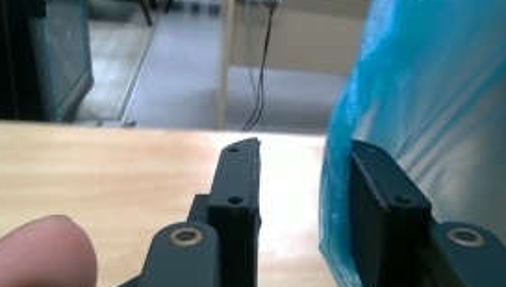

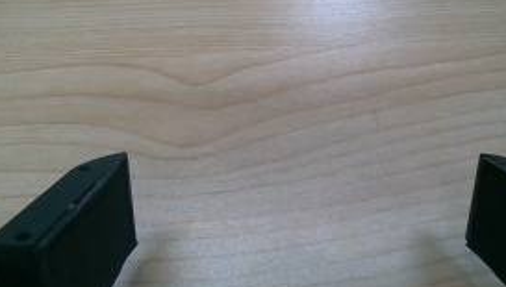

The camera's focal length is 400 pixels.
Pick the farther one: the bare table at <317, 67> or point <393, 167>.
The bare table at <317, 67>.
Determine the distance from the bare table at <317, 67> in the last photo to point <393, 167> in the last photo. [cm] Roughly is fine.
~5 cm.
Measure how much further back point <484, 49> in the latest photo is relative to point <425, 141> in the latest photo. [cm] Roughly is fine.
~2 cm.
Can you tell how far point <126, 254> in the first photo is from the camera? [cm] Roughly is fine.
~29 cm.
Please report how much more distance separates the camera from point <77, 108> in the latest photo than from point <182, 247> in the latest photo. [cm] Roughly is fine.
~3 cm.
